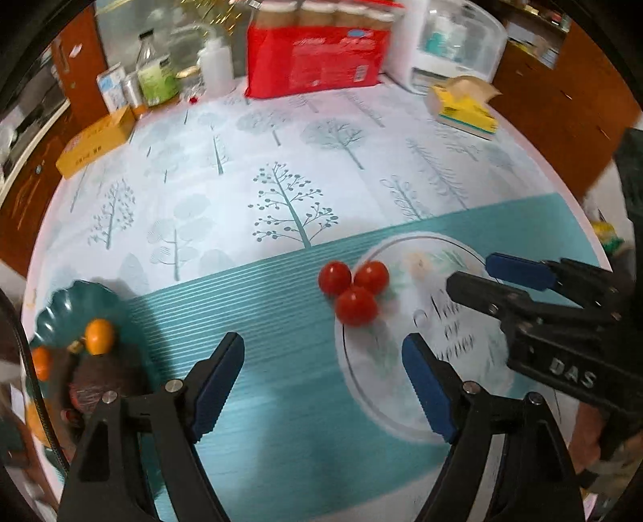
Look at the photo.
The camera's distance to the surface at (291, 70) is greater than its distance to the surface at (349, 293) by 13.7 cm.
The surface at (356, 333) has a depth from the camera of 19.3 cm.
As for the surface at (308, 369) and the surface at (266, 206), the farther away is the surface at (266, 206).
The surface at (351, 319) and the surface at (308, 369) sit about 5.2 cm from each other.
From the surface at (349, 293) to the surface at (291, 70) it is 38.5 cm.
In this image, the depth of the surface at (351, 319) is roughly 17.3 cm.
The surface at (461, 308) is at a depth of 20.7 cm.
